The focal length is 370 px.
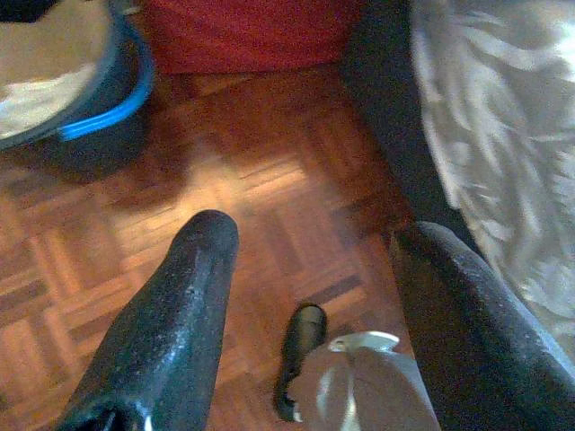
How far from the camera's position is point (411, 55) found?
445 millimetres

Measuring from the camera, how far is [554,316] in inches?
17.49

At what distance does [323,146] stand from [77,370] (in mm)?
586

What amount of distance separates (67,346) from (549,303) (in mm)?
726

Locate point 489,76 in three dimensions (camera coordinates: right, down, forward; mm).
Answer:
(206, -142, 364)

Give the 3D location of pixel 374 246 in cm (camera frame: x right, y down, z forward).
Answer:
(16.5, 5.8, 69.0)

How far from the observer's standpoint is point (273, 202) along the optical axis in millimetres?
676

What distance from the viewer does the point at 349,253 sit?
0.68m

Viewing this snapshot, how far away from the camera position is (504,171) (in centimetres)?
41.0

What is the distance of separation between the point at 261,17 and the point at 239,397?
0.61 m

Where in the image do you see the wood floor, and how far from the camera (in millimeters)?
(252, 171), 678 millimeters

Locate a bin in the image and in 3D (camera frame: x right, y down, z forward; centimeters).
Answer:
[100, 100], at (-21.2, -13.1, 40.7)

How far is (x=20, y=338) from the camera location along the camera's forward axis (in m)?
0.61

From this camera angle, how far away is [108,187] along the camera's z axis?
25.46 inches

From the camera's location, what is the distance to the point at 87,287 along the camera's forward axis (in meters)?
0.63

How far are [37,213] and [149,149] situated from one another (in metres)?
0.22

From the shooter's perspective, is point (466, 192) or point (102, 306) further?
point (102, 306)

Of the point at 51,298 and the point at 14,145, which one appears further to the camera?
the point at 51,298

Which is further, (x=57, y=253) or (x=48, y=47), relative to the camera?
(x=57, y=253)
